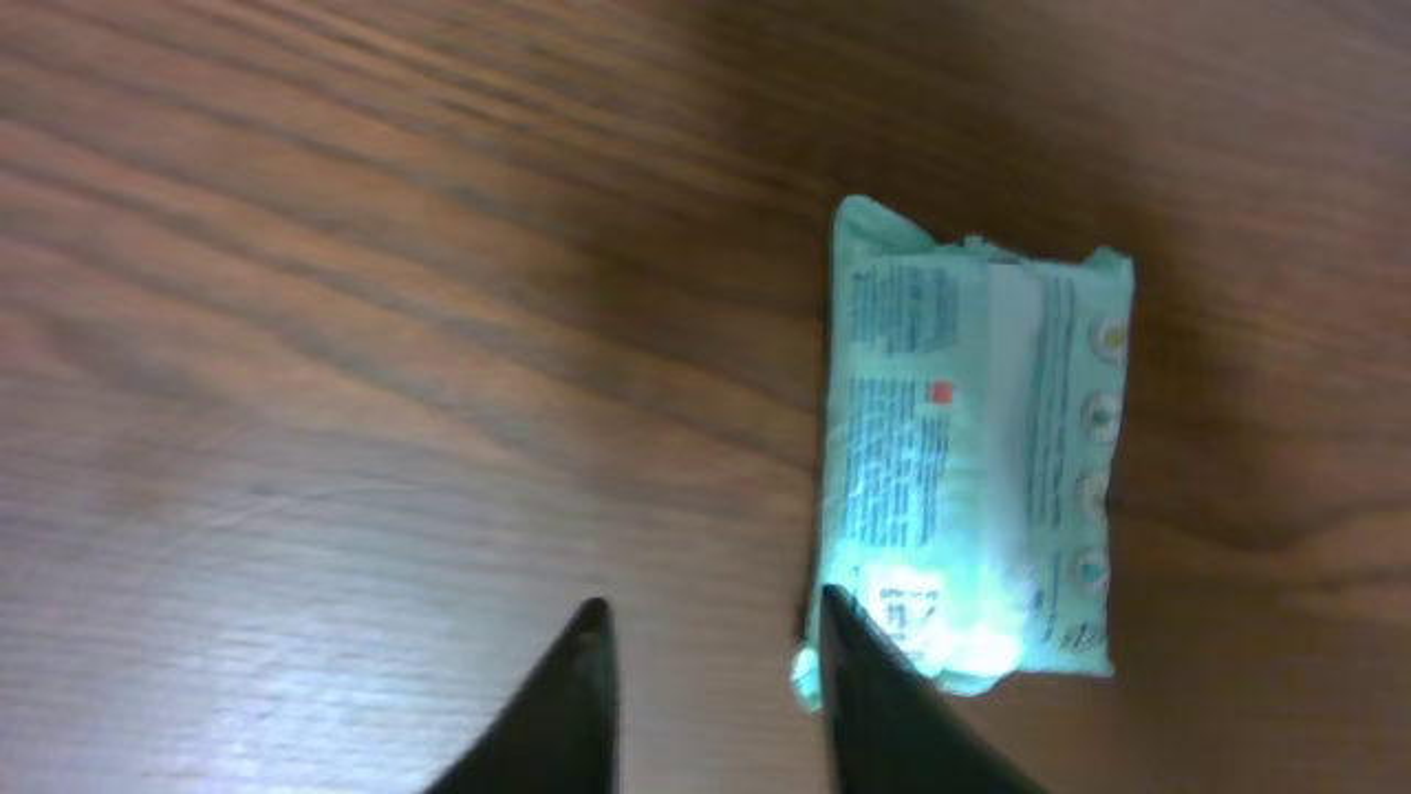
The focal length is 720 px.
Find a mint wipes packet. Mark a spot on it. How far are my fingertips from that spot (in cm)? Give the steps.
Where the fingertips would meet: pixel (697, 657), depth ≈ 9.5 cm
Mint wipes packet: pixel (977, 376), depth ≈ 18.2 cm
Forward = object depth - fingertip depth = 18.2 - 9.5 = 8.7 cm
Right of the fingertips ≈ 7.1 cm
Down from the fingertips ≈ -3.9 cm
Distance = √(forward² + right² + down²) = √(8.7² + 7.1² + (-3.9)²) = 11.9 cm
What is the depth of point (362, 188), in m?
0.166
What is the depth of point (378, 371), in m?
0.168
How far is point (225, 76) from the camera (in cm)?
15.9
